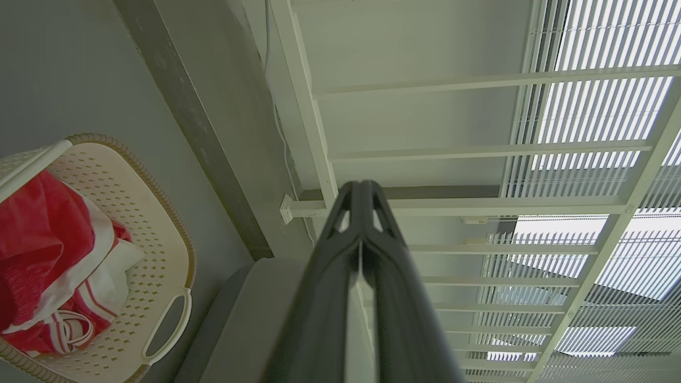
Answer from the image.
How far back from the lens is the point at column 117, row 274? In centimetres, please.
approximately 49.9 centimetres
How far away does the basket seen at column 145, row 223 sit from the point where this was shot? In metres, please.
approximately 0.498 metres
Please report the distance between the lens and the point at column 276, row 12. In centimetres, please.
approximately 63.1 centimetres
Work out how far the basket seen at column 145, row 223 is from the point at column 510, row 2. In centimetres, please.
approximately 93.1 centimetres
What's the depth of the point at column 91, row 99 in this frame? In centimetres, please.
approximately 49.8 centimetres
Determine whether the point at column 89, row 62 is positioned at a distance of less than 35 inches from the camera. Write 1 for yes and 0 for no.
1
